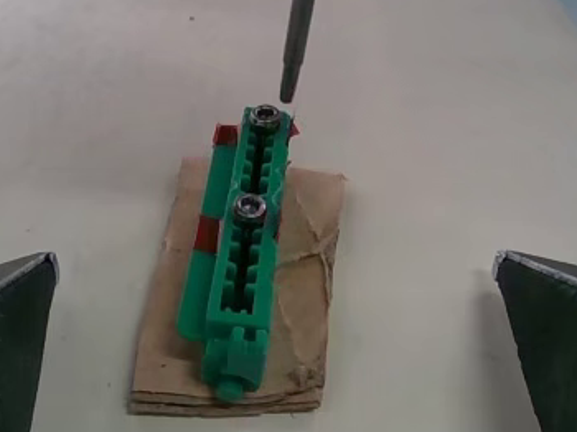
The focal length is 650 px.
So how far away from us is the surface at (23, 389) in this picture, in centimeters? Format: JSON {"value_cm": 8.1}
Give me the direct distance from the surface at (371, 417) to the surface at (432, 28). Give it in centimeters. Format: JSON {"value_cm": 10.7}
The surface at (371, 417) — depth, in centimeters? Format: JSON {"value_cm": 9.3}
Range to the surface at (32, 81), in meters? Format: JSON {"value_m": 0.139}
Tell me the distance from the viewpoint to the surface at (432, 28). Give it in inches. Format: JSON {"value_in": 6.5}
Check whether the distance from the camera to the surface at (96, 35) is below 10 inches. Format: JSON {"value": true}
